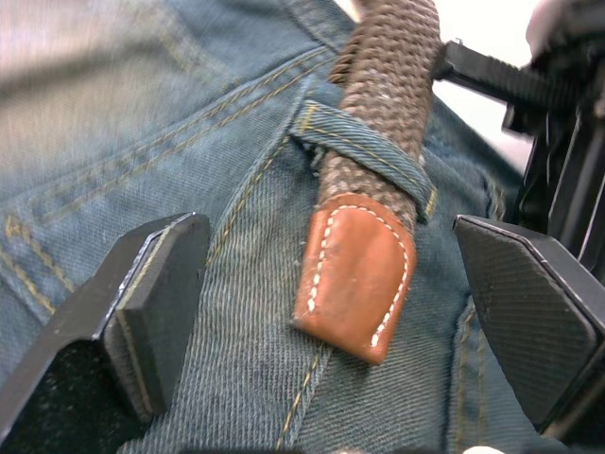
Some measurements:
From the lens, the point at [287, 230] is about 11.4 centimetres away.
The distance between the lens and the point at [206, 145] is 12.3 centimetres.
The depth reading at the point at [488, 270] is 8.6 centimetres.
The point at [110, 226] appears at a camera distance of 9.9 centimetres.
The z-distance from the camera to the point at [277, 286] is 10.4 centimetres.
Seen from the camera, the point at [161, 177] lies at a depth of 11.4 centimetres.
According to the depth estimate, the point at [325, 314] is 9.4 centimetres from the camera.
